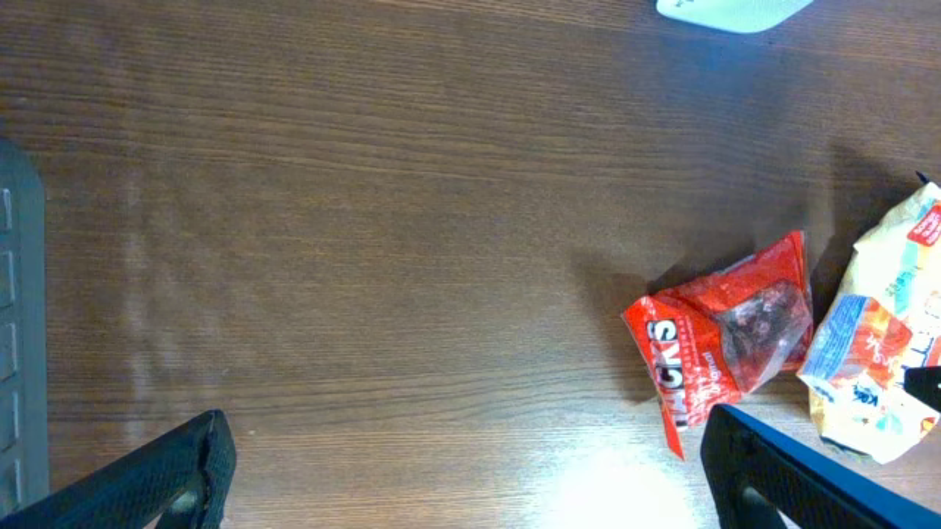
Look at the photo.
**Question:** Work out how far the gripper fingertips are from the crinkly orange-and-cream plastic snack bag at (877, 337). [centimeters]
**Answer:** 36.7

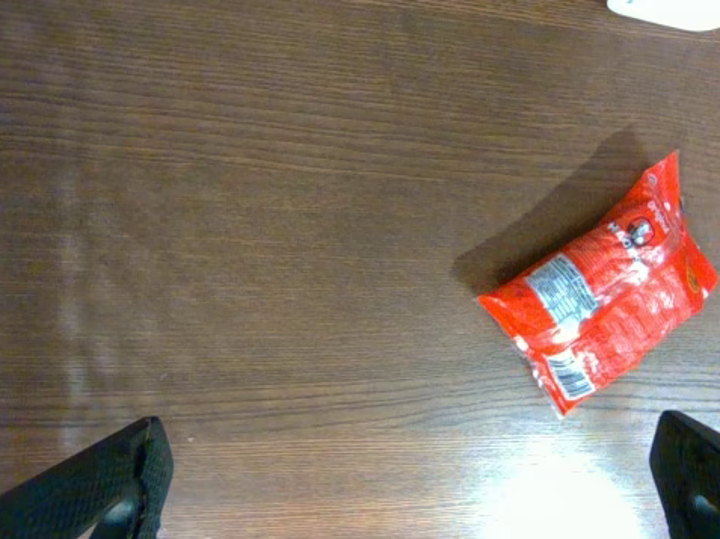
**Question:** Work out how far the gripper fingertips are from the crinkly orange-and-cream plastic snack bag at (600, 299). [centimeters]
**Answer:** 24.7

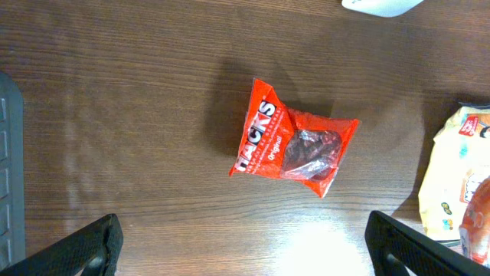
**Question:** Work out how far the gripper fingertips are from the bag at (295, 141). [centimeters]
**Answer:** 22.1

